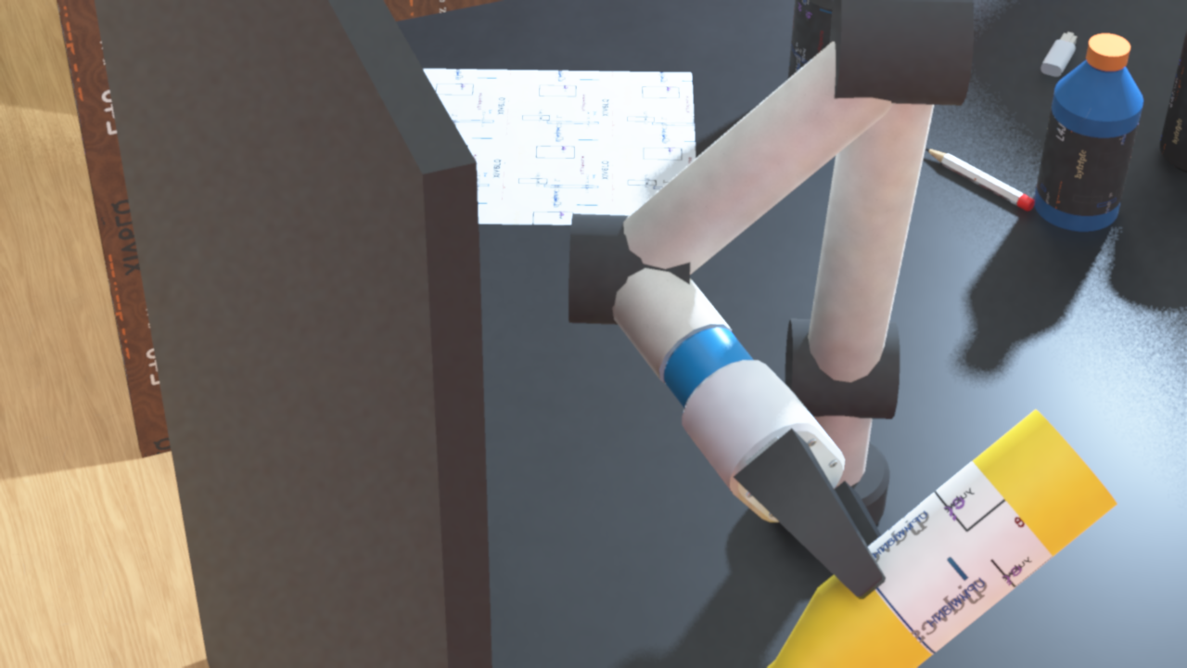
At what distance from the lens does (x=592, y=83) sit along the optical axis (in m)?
1.745

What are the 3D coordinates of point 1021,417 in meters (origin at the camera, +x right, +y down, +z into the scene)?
(0.299, 0.058, 1.445)

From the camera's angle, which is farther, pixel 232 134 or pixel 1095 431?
pixel 1095 431

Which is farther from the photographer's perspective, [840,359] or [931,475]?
[931,475]

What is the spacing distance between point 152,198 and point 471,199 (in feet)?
3.116

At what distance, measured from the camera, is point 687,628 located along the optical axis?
1.296 m

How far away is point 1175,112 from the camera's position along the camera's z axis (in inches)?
64.46

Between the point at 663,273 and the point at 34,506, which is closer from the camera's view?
the point at 663,273

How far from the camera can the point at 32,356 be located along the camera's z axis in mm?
2620

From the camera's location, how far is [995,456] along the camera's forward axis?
997 millimetres

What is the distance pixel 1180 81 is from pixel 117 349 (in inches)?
58.49

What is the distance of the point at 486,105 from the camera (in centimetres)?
171.8

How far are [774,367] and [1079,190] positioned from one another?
292mm

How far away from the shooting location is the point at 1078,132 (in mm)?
1547

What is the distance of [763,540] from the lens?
1353 mm

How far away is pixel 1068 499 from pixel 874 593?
0.102m

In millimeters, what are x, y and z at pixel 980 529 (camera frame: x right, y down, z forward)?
(184, 93, 983)

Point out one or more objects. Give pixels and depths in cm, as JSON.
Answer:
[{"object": "plug", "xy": [1059, 55], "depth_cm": 176.5}, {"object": "pencil", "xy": [983, 180], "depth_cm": 163.7}]
